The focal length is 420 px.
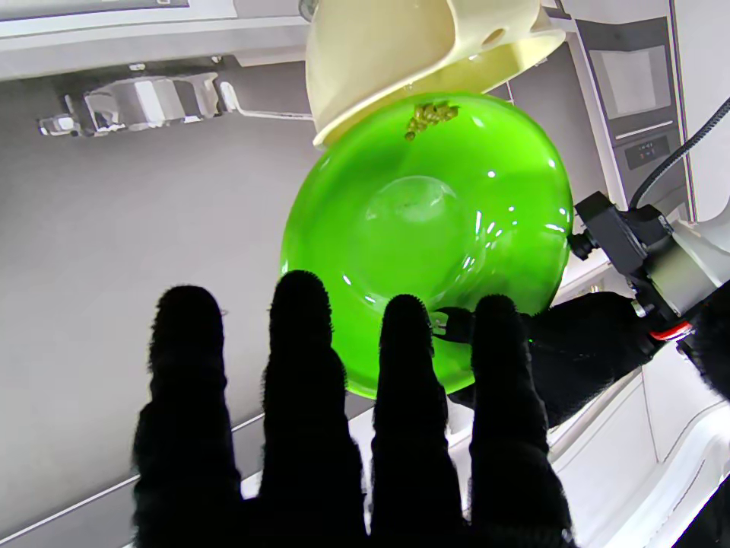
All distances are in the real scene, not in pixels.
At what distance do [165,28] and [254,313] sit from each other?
0.914 ft

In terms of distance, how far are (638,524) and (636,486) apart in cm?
7.5

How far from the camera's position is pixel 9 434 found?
1.118 feet

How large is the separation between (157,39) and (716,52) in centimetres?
110.3

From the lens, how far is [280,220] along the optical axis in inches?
16.93

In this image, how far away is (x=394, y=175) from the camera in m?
0.236

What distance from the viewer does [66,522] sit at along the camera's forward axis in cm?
35.3

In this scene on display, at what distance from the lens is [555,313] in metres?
0.244

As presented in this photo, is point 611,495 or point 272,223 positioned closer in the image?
point 272,223

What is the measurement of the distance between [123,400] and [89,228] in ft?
0.501

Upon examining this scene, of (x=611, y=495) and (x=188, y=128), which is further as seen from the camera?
(x=611, y=495)

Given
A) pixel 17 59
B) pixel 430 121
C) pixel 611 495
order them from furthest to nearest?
pixel 611 495 > pixel 17 59 > pixel 430 121

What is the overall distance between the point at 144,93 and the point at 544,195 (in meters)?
0.354

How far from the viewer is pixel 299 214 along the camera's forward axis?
21.0 centimetres

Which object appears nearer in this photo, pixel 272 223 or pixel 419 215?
pixel 419 215

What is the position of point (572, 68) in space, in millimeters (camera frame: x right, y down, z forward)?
(342, -338, 665)

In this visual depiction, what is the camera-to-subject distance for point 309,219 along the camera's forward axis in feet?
0.705

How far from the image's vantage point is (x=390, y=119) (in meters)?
0.201

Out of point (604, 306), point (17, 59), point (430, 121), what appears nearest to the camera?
point (430, 121)

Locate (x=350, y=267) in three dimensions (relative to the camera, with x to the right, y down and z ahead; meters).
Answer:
(-0.008, -0.004, 0.247)

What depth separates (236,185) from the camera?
412 millimetres

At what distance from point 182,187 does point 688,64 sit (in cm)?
110.1

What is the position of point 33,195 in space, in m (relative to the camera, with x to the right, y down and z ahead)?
(-0.270, -0.064, 0.346)
